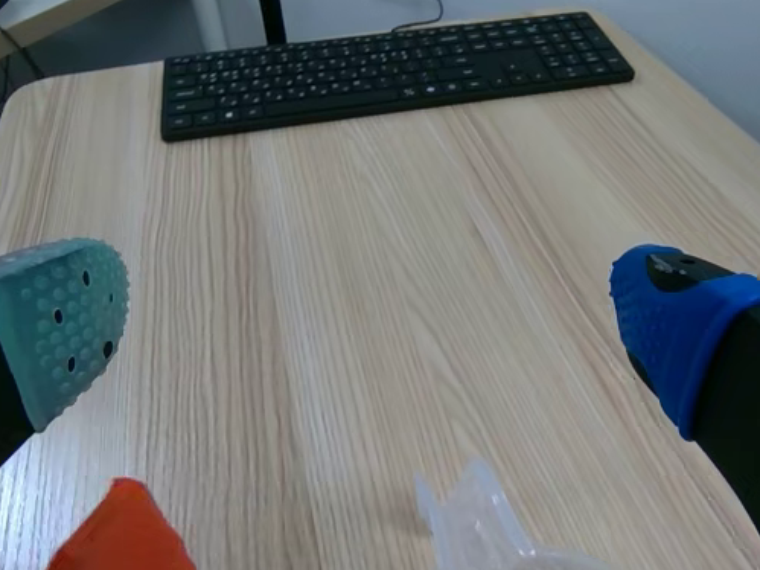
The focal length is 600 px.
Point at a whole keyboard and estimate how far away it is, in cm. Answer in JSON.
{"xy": [387, 72], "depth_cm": 53.2}
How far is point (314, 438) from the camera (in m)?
0.30
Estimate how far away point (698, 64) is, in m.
0.65
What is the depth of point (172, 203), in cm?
43.0
